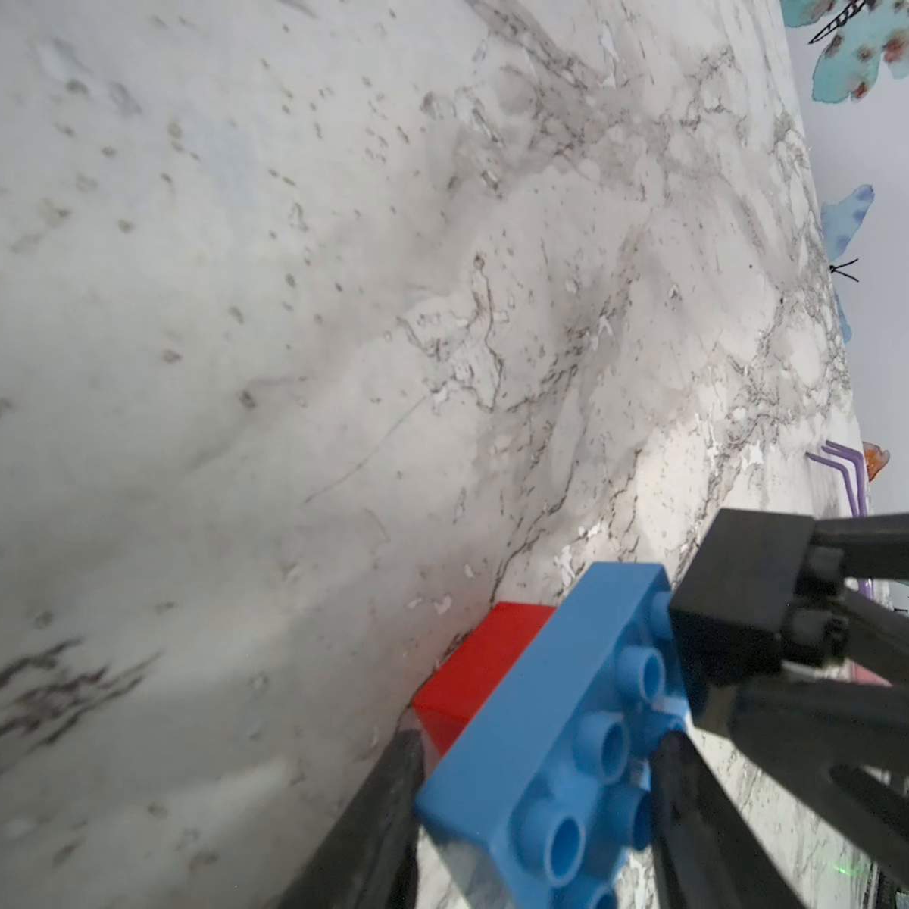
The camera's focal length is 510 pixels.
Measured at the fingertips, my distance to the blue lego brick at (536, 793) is 0.8 inches.
